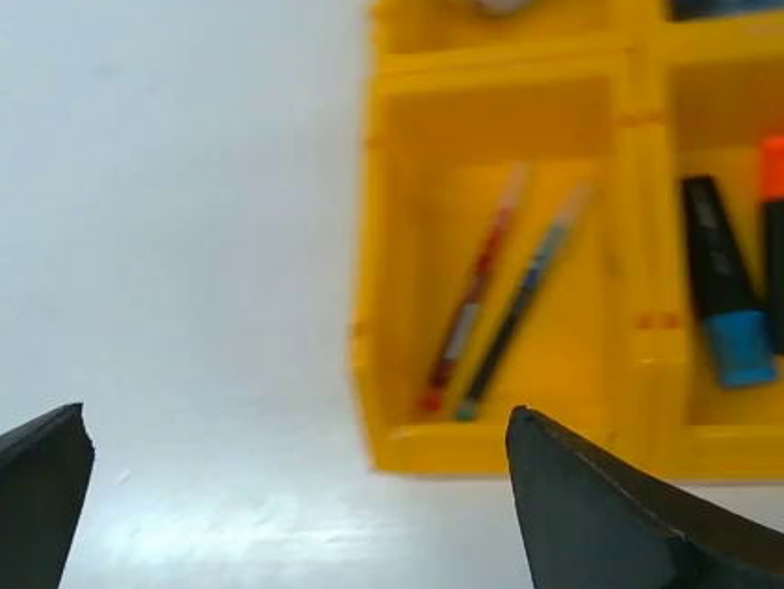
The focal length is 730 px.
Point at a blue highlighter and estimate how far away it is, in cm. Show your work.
Position in the image: (731, 313)
Edge pixels: (688, 178), (753, 385)
Size in pixels = sqrt((753 - 688)**2 + (385 - 178)**2) = 217 px
Real size ~ 10.5 cm
Depth = focal length * real size / size in pixels = 730 * 10.5 / 217 = 35.3 cm
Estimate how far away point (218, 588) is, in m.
0.371
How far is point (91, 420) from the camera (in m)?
0.417
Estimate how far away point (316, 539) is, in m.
0.365
